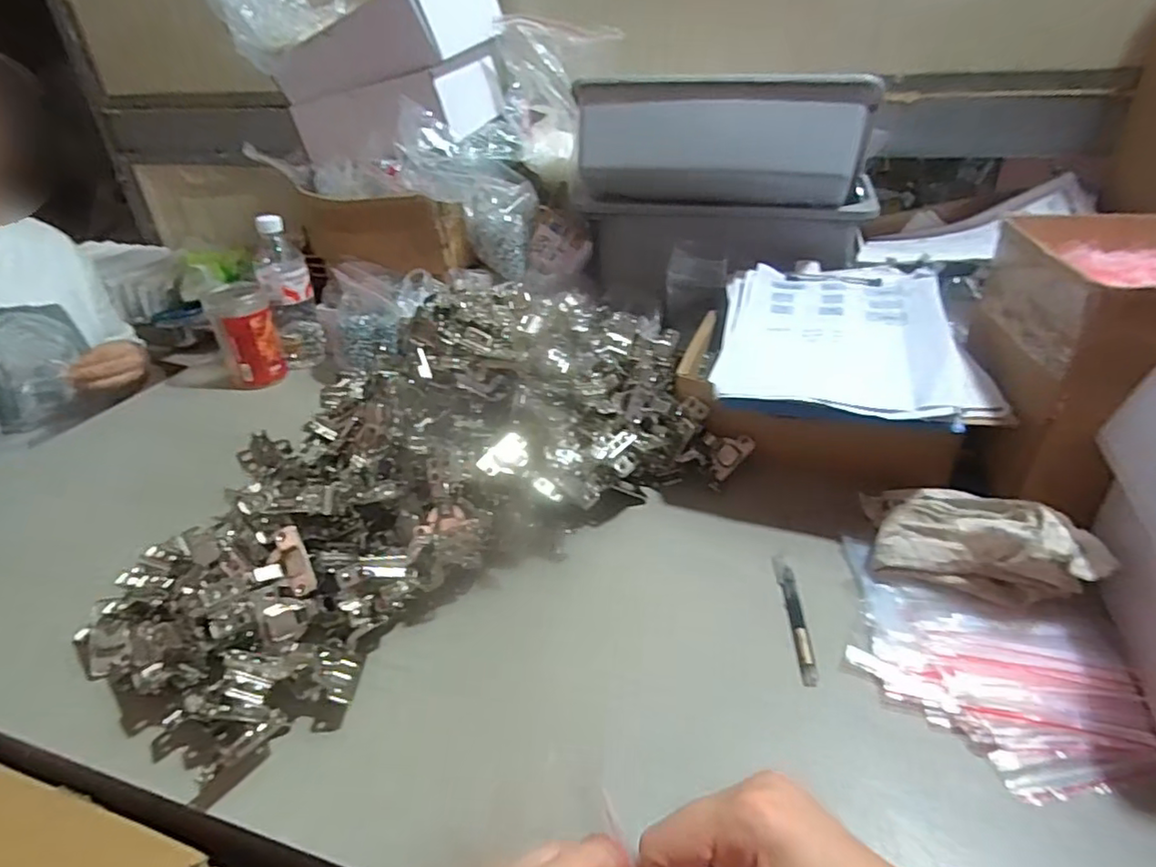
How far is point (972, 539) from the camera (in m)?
0.498
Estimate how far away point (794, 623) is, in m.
0.521
